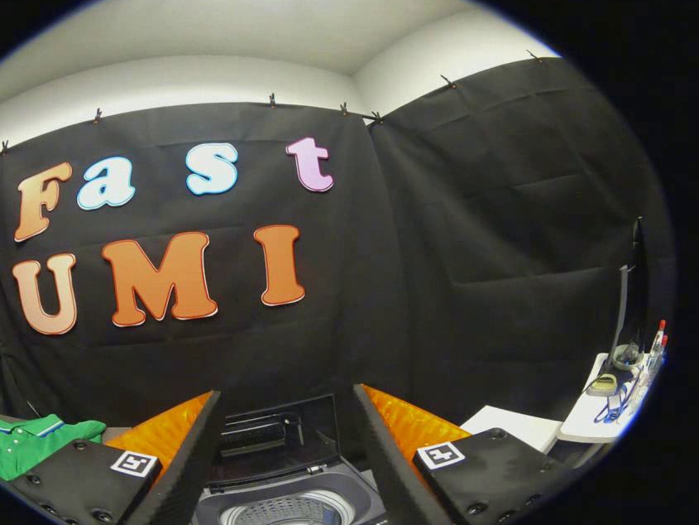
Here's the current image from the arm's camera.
What's the range from the camera to the spot at (414, 120)? Round it.
107 centimetres.
Work out how far the spot at (339, 166) is from the camera's viewpoint. Round it.
112 centimetres.
camera to the spot at (411, 260) distance pls
Round it.
112 centimetres.
How far away does the spot at (262, 372) sit from the point where this was shot? Round it.
83 centimetres.
From the spot at (411, 260), how far is the spot at (201, 138)? Round it.
102 centimetres.
Range to the spot at (201, 138)? Round it.
85 centimetres.
